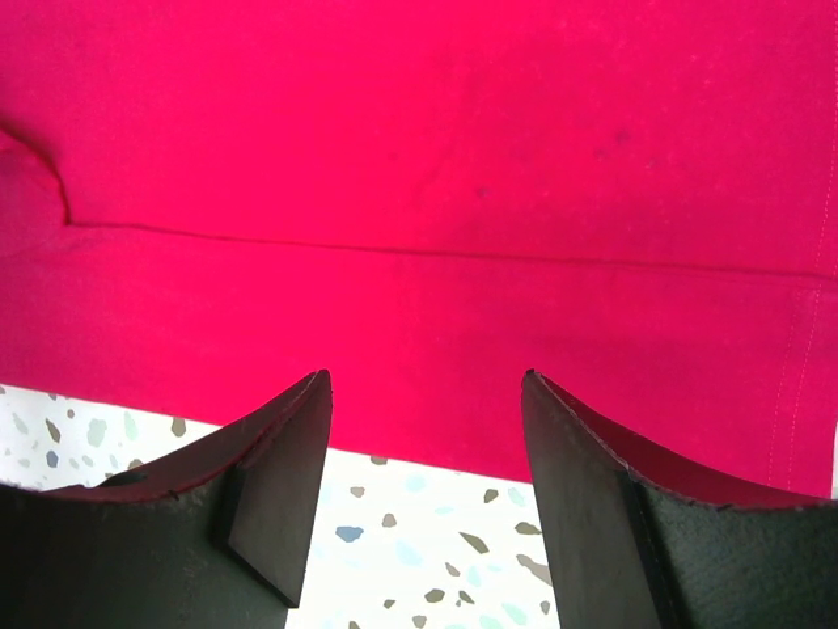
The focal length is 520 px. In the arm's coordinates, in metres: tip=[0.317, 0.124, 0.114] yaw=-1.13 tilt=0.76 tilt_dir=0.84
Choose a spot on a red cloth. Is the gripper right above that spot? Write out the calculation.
Red cloth: pixel (428, 199)
Where the gripper would land: (502, 323)
Error right in the image ≈ -0.035 m
Error up in the image ≈ 0.056 m
Image right, in the arm's axes = (cos(yaw), sin(yaw)) = (cos(-1.13), sin(-1.13)) = (0.427, -0.904)
Image up, in the arm's axes = (-sin(yaw), cos(yaw)) = (0.904, 0.427)
Move = error right * image right + error up * image up = -0.035 * (0.427, -0.904) + 0.056 * (0.904, 0.427) = (0.036, 0.056) m
Goal = tip + move = (0.317, 0.124) + (0.036, 0.056) = (0.353, 0.180) m
Distance to move = sqrt(0.036^2 + 0.056^2) = 0.067 m
Lined up (within 0.02 m)? 0.067 >= 0.02, so no
